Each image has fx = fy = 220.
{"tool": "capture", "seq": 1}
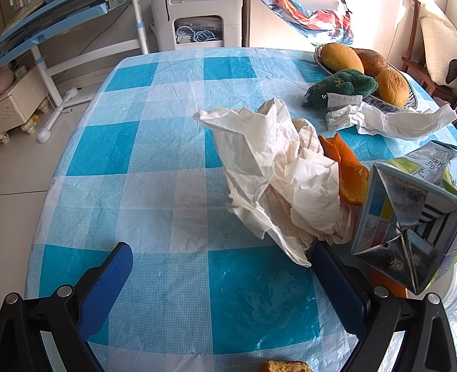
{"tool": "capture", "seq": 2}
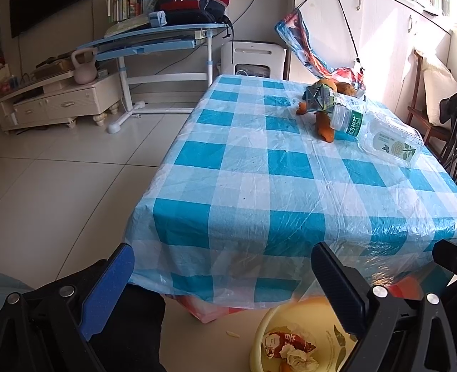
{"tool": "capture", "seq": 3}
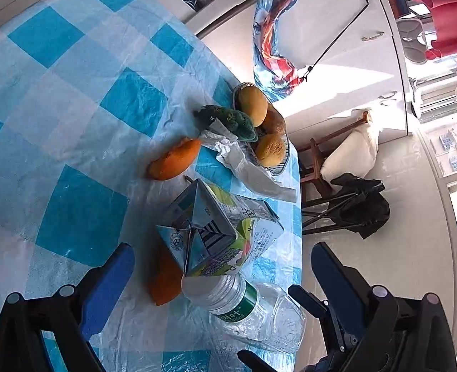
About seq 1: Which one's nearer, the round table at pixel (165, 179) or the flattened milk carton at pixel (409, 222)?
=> The nearer one is the flattened milk carton.
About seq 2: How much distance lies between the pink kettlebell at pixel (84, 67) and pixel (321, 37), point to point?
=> I get 146.2 centimeters.
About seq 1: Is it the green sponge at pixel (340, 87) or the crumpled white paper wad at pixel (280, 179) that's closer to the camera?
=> the crumpled white paper wad
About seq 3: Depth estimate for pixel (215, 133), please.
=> Its depth is about 22.3 centimeters.
